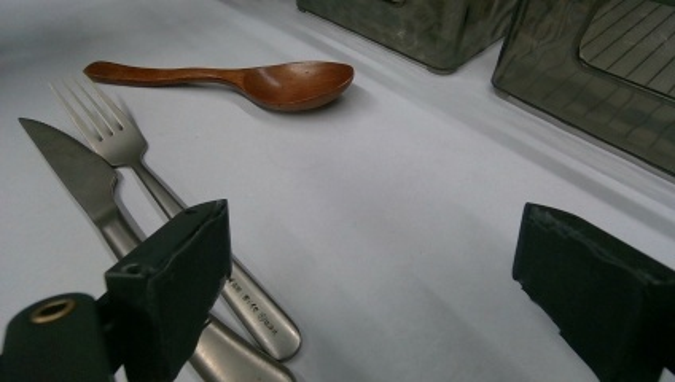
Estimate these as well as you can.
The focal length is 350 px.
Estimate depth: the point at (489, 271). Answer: Approximately 0.127 m.
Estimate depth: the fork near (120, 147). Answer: Approximately 0.184 m.
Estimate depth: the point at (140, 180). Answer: Approximately 0.168 m.
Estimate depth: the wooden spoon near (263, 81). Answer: Approximately 0.194 m.
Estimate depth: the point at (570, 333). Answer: Approximately 0.072 m.
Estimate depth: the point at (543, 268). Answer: Approximately 0.078 m.
